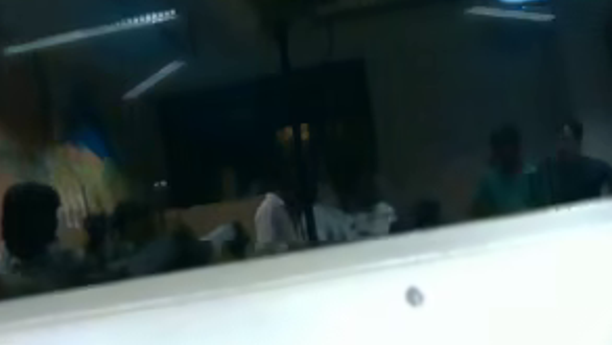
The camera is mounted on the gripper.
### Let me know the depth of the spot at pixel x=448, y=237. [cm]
About 67.7 centimeters from the camera.

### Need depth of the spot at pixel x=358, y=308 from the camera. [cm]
Close to 68.1 centimeters.

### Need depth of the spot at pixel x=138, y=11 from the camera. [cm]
That's 77.3 centimeters.

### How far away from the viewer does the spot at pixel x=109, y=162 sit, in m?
0.775 meters, roughly.

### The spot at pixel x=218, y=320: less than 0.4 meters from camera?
no

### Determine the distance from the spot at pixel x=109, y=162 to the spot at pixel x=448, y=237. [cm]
Approximately 38.3 centimeters.

